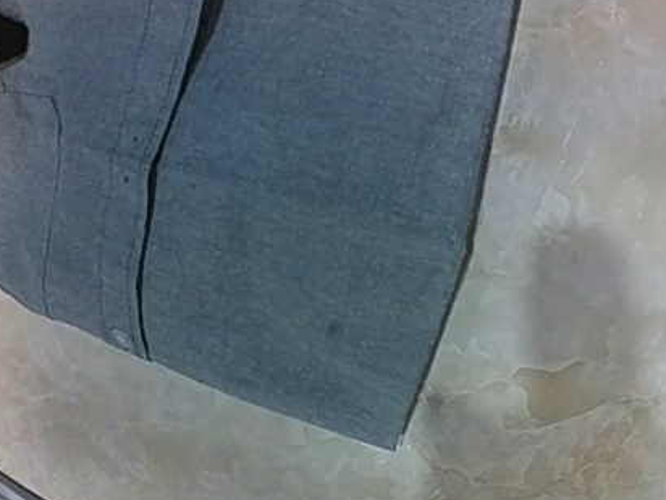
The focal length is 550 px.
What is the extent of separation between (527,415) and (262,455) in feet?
0.443

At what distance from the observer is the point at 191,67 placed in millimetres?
236

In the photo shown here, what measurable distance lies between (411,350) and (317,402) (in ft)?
0.169

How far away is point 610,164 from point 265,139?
5.68 inches

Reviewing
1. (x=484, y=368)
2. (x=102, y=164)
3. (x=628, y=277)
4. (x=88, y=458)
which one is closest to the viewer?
(x=628, y=277)

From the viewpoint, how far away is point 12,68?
257 mm

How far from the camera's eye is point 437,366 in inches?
9.28

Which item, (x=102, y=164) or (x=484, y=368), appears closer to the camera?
(x=484, y=368)

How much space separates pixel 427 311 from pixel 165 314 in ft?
0.408

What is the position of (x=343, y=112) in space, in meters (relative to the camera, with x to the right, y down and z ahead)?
(0.004, -0.057, 0.224)

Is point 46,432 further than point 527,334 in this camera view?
Yes

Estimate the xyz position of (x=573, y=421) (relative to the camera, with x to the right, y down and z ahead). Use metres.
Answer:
(0.105, 0.076, 0.219)

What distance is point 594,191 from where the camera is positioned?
205 millimetres

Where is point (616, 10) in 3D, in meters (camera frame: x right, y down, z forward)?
(0.115, -0.099, 0.191)

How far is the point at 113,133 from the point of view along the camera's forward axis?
248 mm

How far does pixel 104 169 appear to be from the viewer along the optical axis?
0.828 ft

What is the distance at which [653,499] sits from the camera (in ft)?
0.689

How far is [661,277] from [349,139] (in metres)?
0.143

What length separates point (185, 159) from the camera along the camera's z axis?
24.3 centimetres

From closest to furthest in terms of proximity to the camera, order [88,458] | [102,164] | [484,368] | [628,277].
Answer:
[628,277], [484,368], [102,164], [88,458]

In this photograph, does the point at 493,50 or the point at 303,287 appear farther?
the point at 303,287

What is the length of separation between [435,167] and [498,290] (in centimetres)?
5.7

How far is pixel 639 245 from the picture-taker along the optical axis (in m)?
0.201
